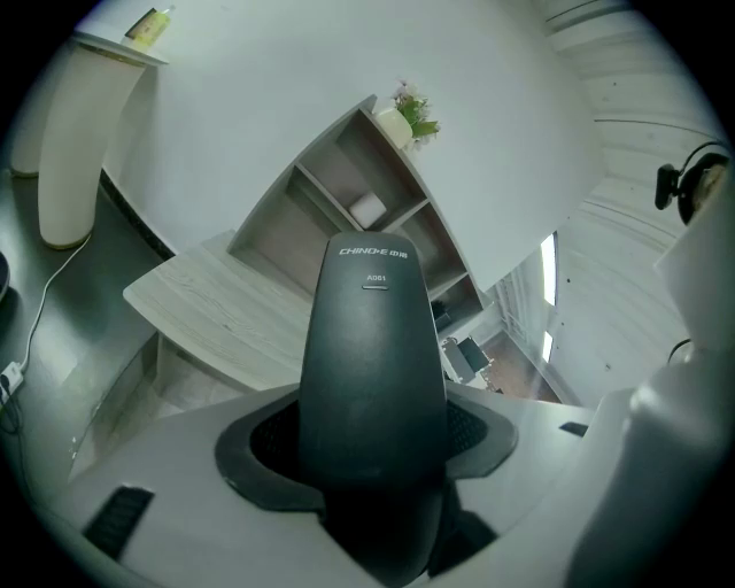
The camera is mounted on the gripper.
Question: Compute the depth of the black telephone at 373,369 in camera coordinates.
A: 102 mm
B: 66 mm
Answer: B

Question: What's the distance to the point at 518,318 from the camera position?
A: 852 mm
B: 3532 mm
C: 1734 mm
D: 7192 mm
Answer: B

Question: Of the two, the point at 439,318 and the point at 505,307, which one is farther back?
A: the point at 439,318
B: the point at 505,307
Answer: B

